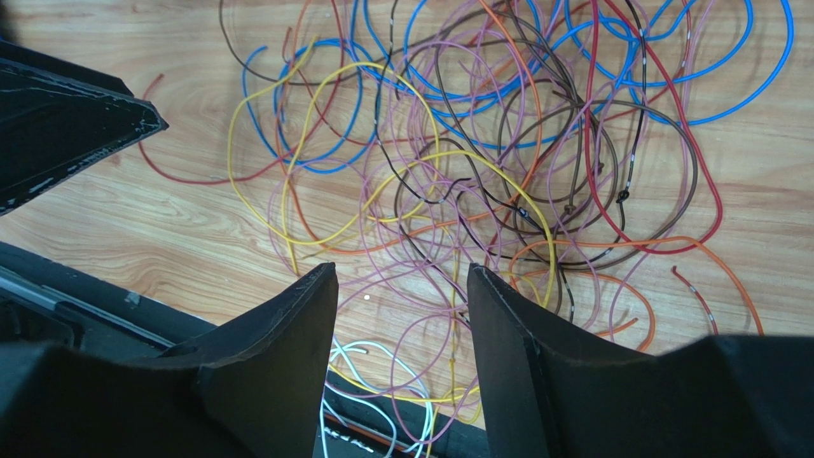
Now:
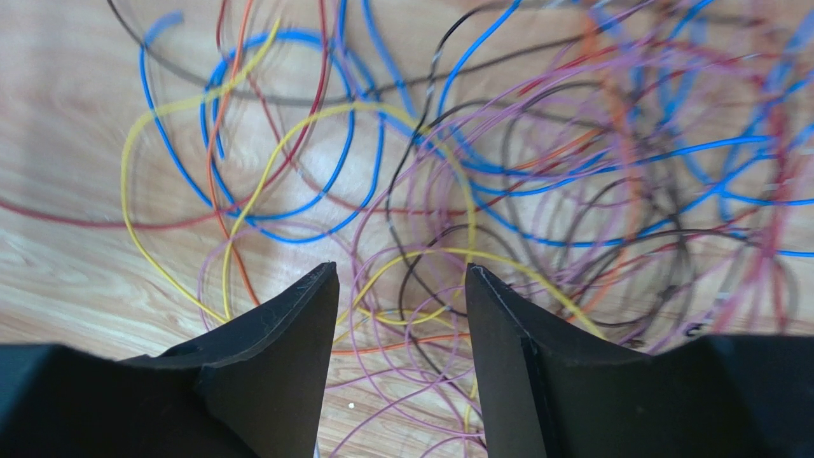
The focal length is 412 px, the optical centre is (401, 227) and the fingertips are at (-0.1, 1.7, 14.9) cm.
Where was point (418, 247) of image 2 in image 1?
[405, 163]
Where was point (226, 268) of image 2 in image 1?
[284, 199]
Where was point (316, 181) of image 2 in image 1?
[340, 131]
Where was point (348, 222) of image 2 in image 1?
[361, 155]
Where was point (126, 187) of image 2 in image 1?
[230, 155]
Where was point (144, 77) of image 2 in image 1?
[245, 85]
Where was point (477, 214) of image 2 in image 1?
[439, 129]
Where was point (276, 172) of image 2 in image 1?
[313, 128]
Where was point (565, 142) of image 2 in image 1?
[481, 61]
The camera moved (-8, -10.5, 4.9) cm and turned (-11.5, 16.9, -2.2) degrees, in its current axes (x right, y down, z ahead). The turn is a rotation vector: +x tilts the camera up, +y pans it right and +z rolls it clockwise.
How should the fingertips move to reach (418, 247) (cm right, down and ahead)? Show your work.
Match in image 1: (405, 163)
Lens distortion: small
Corrected for the turn = (405, 163) rotated by (11.5, -16.9, 2.2) degrees = (281, 67)
Disparity in y = 67 − 247 = -180 px
Pixels from centre = 67 − 227 = -160 px
Depth = (focal length × move down − pixels from centre × move ahead) ÷ disparity = (412 × (-10.5) − (-160) × 4.9) ÷ (-180) = (-4326 − (-784)) ÷ (-180) = -3542 ÷ (-180) = 19.7 cm
Right of the camera = (x − centre x) × depth ÷ focal length = (418 − 401) × 19.7 ÷ 412 = 0.8 cm
Down from the camera = (y − centre y) × depth ÷ focal length = (247 − 227) × 19.7 ÷ 412 = 1.0 cm
Offset = (right, down, depth) − fingertips = (0.8, 1.0, 19.7) − (-0.1, 1.7, 14.9) = (0.9, -0.7, 4.8) cm
If I closed now, would that point be between the fingertips? no
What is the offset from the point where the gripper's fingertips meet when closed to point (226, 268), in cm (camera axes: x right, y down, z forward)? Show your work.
Match in image 1: (284, 199)
Lens distortion: small
Corrected for the turn = (284, 199) rotated by (11.5, -16.9, 2.2) degrees = (131, 94)
Disparity in y = 94 − 268 = -174 px
Pixels from centre = 94 − 227 = -133 px
Depth = (focal length × move down − pixels from centre × move ahead) ÷ disparity = (412 × (-10.5) − (-133) × 4.9) ÷ (-174) = (-4326 − (-651.7)) ÷ (-174) = -3674.3 ÷ (-174) = 21.1 cm
Right of the camera = (x − centre x) × depth ÷ focal length = (226 − 401) × 21.1 ÷ 412 = -9.0 cm
Down from the camera = (y − centre y) × depth ÷ focal length = (268 − 227) × 21.1 ÷ 412 = 2.1 cm
Offset = (right, down, depth) − fingertips = (-9.0, 2.1, 21.1) − (-0.1, 1.7, 14.9) = (-8.9, 0.4, 6.2) cm
If I closed now, would that point be between the fingertips? no
